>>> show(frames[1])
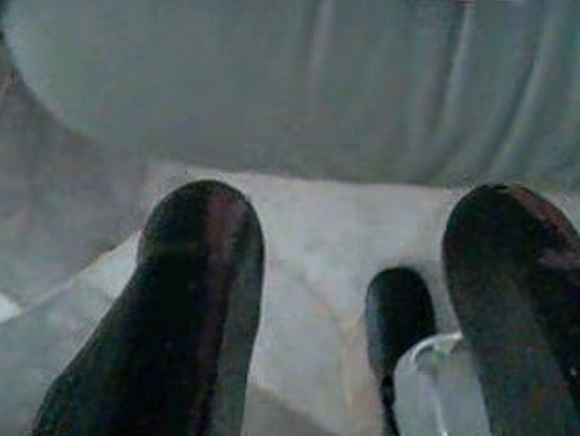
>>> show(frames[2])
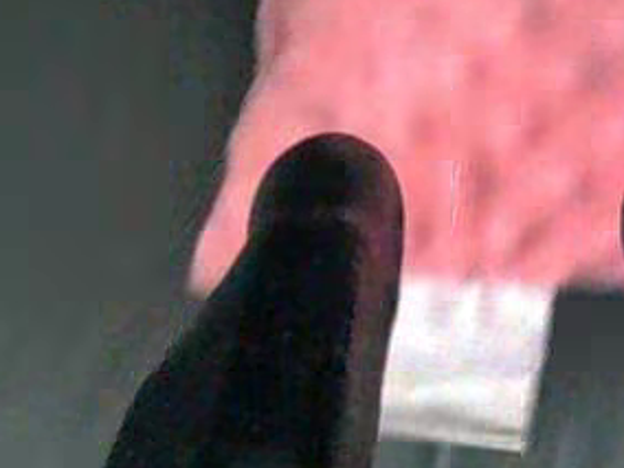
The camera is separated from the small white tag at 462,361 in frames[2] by 0.246 m.
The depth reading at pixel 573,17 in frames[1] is 0.294 m.
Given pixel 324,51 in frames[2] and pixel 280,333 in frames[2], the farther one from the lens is pixel 324,51 in frames[2].
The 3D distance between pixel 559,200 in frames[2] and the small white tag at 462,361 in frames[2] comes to 0.056 m.
